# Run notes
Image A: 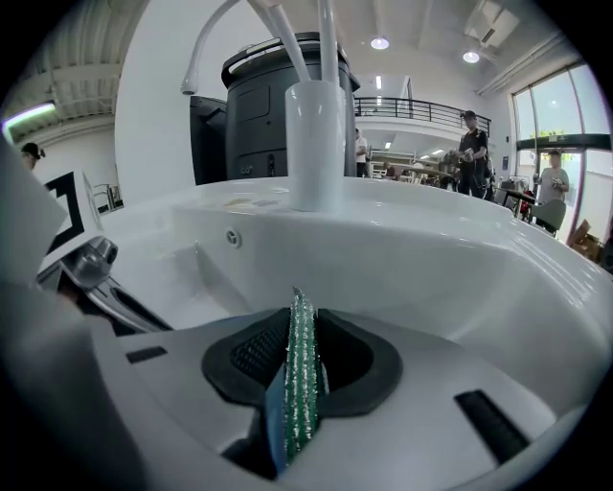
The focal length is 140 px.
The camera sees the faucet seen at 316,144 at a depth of 0.10 m.
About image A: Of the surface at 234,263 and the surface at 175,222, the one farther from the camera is the surface at 175,222.
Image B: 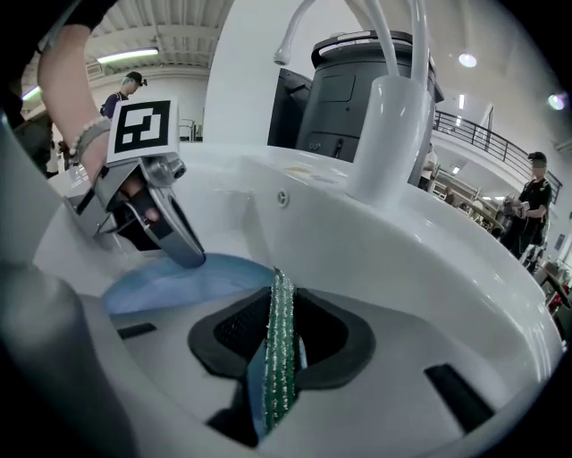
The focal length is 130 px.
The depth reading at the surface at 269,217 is 0.21 m.
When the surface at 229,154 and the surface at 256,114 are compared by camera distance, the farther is the surface at 256,114.
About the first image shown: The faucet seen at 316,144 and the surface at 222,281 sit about 0.22 m from each other.
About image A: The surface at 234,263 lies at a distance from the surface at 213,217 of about 0.07 m.
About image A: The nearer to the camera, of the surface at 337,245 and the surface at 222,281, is the surface at 337,245.
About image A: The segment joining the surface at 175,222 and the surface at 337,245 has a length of 0.34 m.
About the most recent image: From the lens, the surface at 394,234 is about 0.08 m away.
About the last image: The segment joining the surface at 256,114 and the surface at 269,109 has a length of 0.06 m.
